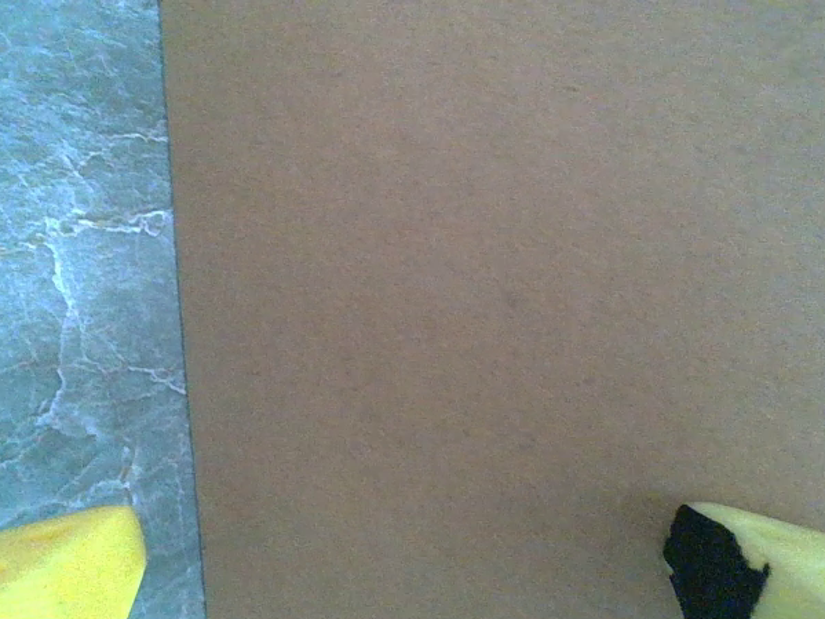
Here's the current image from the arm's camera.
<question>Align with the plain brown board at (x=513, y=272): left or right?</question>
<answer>right</answer>
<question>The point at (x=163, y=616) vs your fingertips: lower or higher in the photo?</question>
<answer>lower</answer>
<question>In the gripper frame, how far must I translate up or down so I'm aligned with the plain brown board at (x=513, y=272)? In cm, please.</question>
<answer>up 3.7 centimetres</answer>
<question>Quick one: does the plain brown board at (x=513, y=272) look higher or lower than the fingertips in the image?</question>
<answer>higher</answer>
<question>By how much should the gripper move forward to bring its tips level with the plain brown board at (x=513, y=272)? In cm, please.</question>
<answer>3.0 centimetres</answer>
